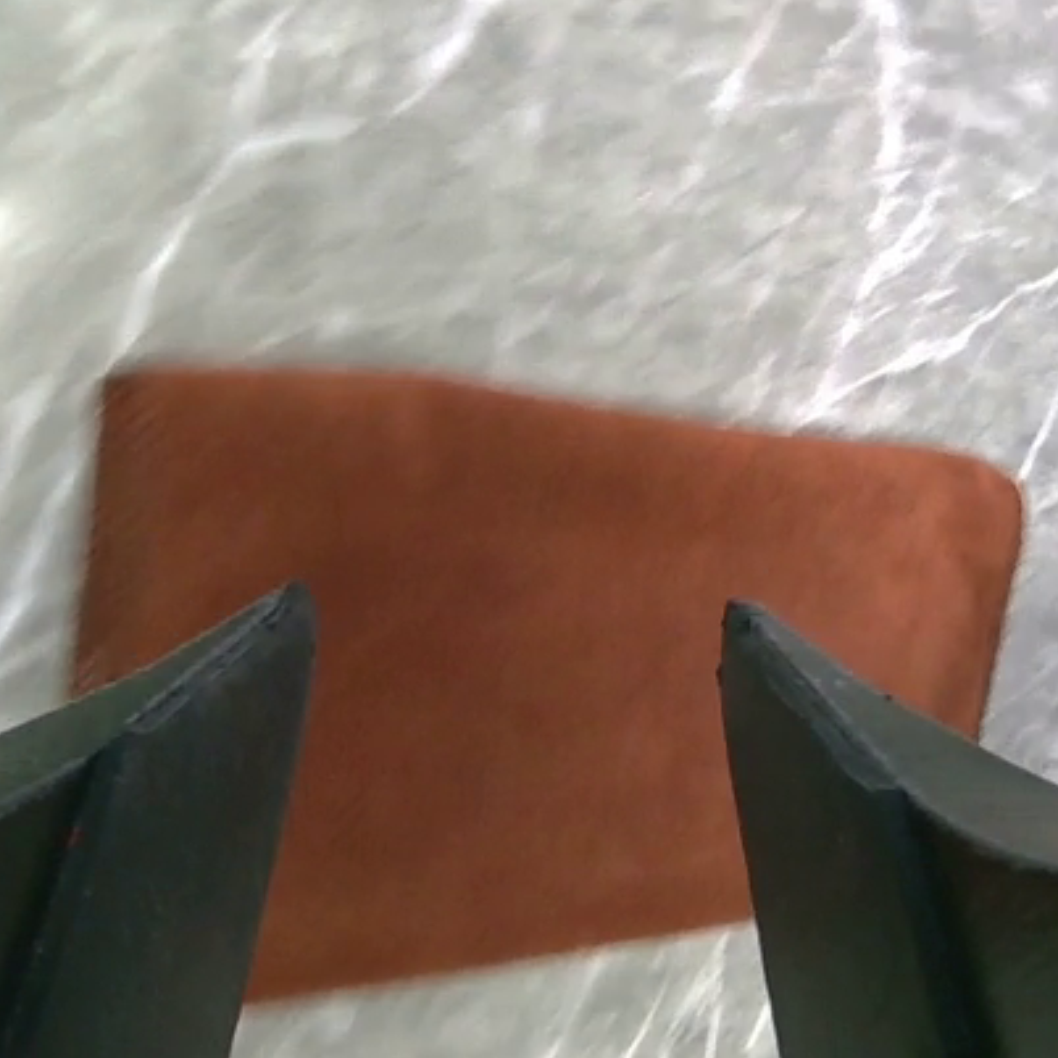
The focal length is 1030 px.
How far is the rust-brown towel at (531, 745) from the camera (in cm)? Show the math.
Actual span ≈ 15.8 cm
Edge pixels: (509, 959), (568, 404)
Span in the image = √((568 − 509)² + (959 − 404)²) = 558 px
Depth = focal length × actual span / span in the image = 1030 × 15.8 / 558 = 29.2 cm
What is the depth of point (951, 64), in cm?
34.1
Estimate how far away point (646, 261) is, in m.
0.293
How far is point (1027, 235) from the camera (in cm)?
37.0
